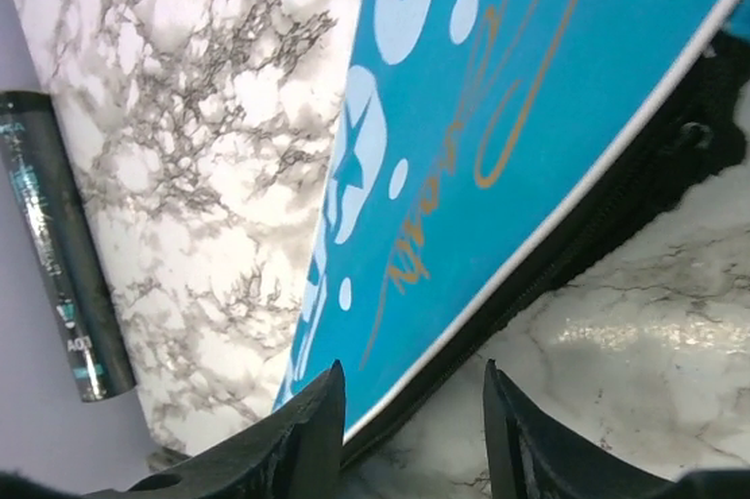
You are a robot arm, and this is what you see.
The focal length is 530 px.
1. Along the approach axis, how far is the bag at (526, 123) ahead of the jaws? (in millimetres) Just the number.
56
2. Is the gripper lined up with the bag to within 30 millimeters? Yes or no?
No
